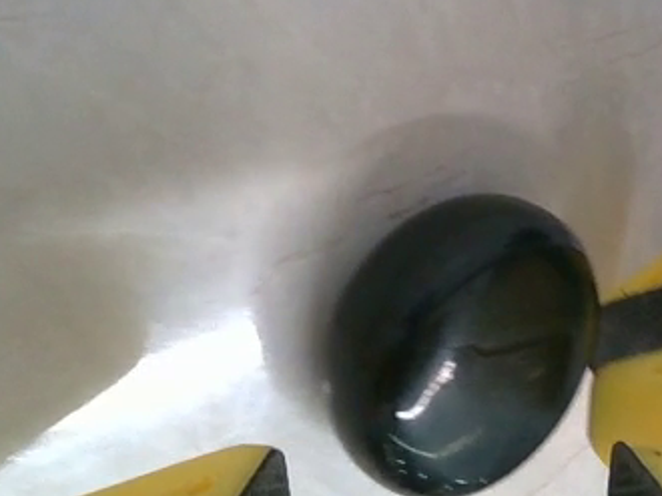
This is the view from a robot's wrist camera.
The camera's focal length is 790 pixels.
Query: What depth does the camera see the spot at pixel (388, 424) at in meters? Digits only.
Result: 0.112
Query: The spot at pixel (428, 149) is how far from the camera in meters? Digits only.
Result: 0.121
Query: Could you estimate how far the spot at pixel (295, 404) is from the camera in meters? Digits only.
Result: 0.125
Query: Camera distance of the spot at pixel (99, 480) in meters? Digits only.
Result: 0.110
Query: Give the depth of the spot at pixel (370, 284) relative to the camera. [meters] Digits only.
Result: 0.114
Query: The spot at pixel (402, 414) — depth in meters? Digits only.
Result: 0.112
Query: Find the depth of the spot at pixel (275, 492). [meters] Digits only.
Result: 0.092
